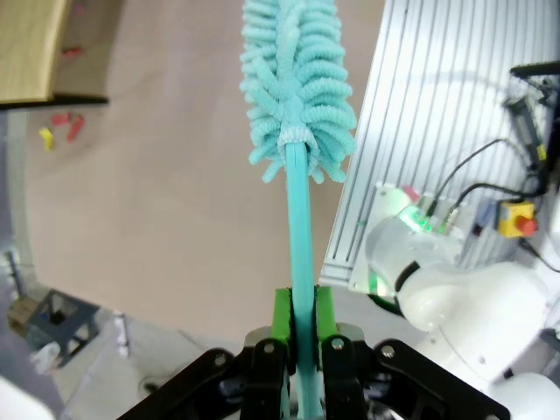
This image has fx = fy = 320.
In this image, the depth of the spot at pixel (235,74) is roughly 16.8in.
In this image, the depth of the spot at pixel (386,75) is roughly 21.6in.
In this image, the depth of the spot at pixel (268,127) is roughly 5.5in.
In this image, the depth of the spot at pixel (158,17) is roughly 15.7in.
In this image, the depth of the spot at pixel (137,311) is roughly 22.1in.
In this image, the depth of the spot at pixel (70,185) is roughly 19.1in.
